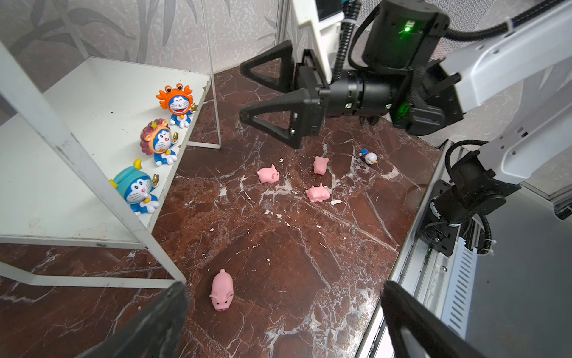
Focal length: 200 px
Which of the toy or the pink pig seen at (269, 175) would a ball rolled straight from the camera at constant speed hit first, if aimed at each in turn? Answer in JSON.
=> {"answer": "the toy"}
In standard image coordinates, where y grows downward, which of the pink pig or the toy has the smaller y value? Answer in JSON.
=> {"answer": "the pink pig"}
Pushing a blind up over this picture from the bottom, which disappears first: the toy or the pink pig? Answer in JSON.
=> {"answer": "the toy"}
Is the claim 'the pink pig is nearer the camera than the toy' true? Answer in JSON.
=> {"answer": "no"}
